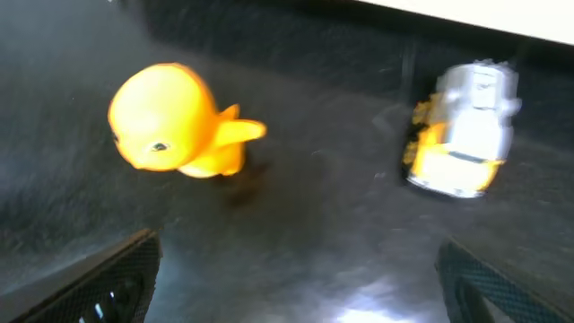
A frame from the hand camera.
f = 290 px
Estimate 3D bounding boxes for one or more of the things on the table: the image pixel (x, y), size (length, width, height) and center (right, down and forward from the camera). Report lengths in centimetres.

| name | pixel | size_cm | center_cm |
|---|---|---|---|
| yellow silver toy car | [461, 137] | [10.3, 6.4, 6.9] | [15.0, -2.6, 25.7] |

